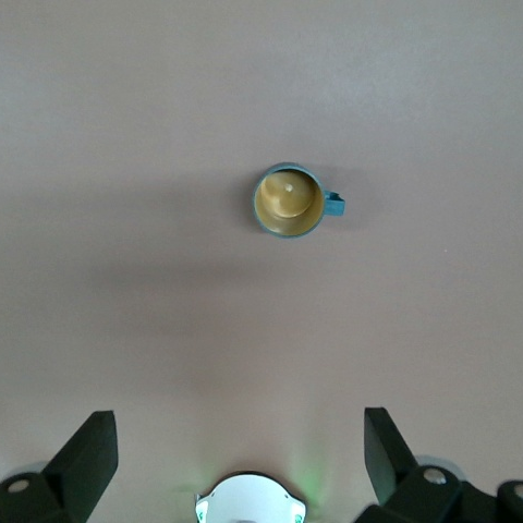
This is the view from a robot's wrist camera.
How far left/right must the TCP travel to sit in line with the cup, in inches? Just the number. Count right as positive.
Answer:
1.8
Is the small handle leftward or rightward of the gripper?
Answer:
right
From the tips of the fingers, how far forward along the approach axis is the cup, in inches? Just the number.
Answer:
16.5
